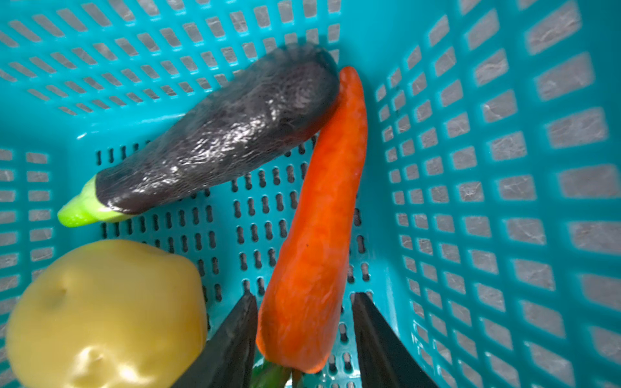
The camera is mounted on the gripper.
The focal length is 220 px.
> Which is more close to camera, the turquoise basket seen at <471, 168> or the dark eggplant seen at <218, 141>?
The turquoise basket.
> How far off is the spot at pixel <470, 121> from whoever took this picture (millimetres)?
68 mm.
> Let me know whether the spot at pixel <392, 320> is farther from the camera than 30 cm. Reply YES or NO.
NO.
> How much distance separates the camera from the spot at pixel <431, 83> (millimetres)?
81 mm.
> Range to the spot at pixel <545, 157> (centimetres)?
5.1 cm.
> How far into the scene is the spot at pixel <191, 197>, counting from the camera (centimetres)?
14.0 cm.
